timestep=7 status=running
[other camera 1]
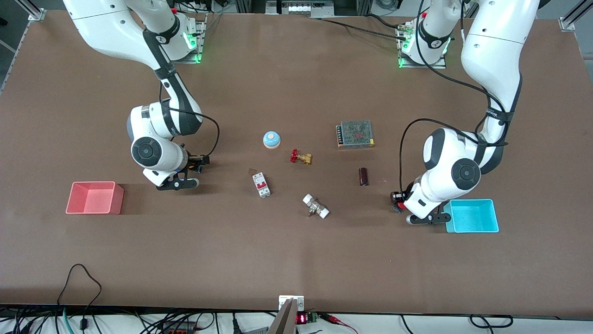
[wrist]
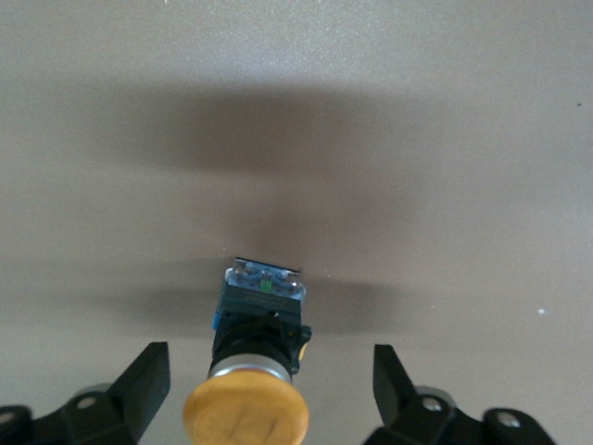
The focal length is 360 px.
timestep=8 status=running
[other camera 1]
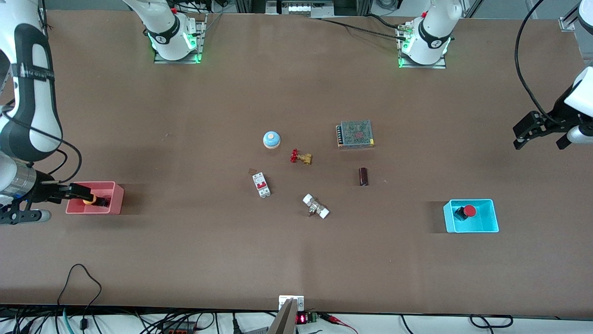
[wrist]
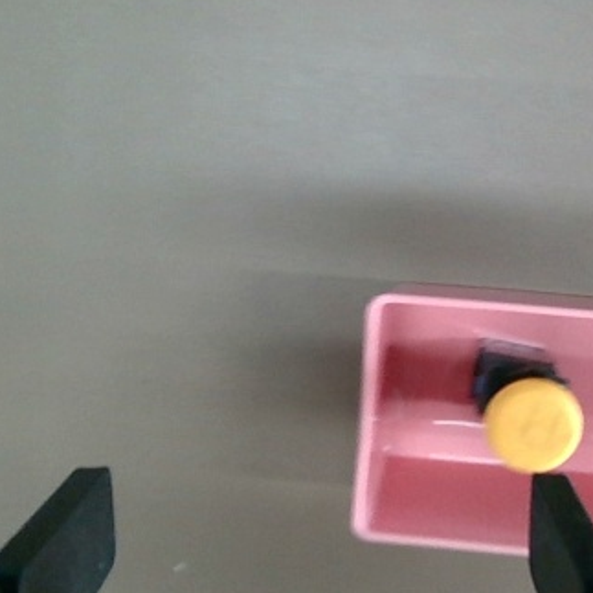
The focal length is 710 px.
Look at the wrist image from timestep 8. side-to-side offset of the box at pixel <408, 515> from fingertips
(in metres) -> 0.027 right
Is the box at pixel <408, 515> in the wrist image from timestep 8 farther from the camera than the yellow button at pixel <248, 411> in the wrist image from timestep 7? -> Yes.
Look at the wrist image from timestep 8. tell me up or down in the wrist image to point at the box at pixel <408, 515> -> down
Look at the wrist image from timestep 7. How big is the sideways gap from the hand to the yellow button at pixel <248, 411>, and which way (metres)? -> 0.004 left
